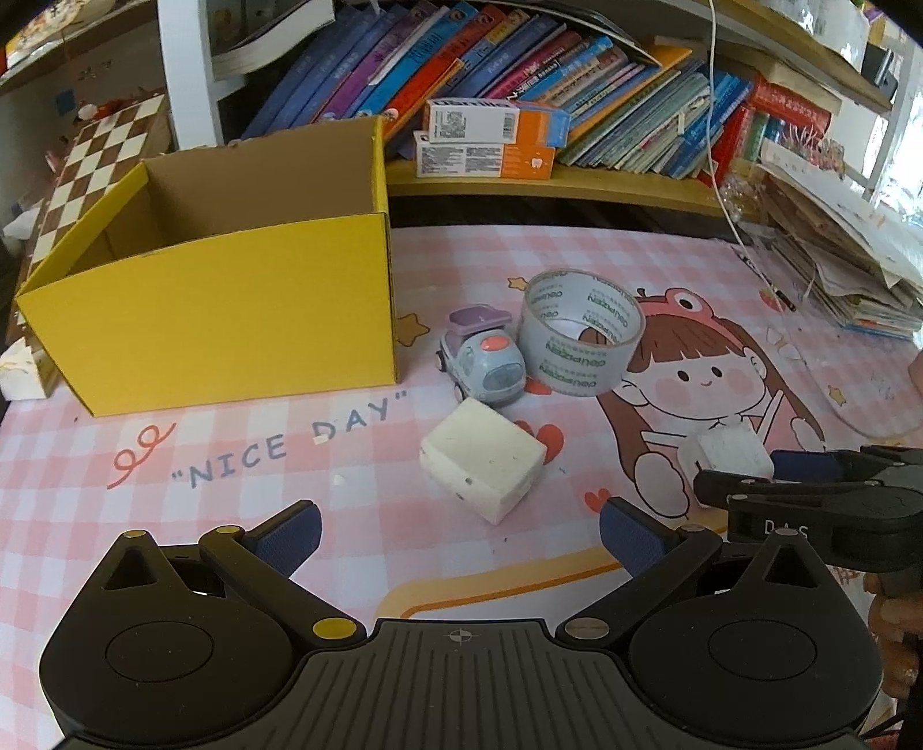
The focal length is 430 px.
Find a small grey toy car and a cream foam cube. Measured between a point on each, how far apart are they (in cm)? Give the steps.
Small grey toy car: at (479, 355), depth ≈ 24.0 cm
Cream foam cube: at (488, 462), depth ≈ 20.5 cm
Offset across the image ≈ 5.5 cm
Depth offset = 24.0 - 20.5 = 3.5 cm
Total distance = √(offset across the image² + depth offset²) = √(5.5² + 3.5²) = 6.5 cm
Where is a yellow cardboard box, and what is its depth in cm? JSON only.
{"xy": [232, 272], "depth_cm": 18.2}
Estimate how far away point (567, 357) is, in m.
0.253
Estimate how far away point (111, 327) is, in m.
0.184
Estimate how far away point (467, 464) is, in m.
0.204
